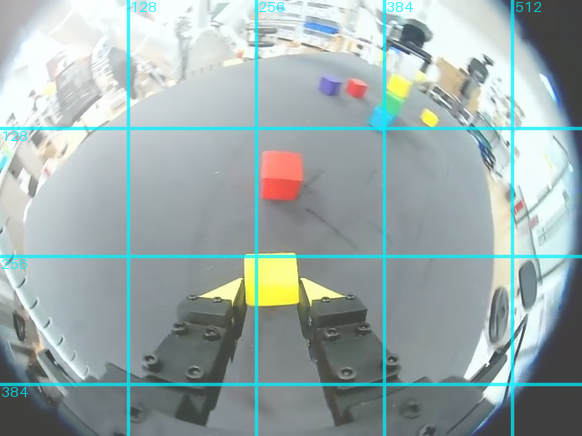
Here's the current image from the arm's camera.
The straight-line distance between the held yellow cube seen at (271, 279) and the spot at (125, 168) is twenty-one centimetres.
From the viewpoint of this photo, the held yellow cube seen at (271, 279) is ten centimetres away.
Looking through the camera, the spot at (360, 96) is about thirty-one centimetres away.
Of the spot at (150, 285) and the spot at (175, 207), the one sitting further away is the spot at (175, 207).
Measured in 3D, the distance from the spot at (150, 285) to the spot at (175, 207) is seven centimetres.
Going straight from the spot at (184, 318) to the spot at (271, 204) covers twelve centimetres.
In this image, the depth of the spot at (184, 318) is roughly six centimetres.
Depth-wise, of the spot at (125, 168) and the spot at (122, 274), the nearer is the spot at (122, 274).
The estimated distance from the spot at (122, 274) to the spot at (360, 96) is forty-five centimetres.
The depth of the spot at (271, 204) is seventeen centimetres.
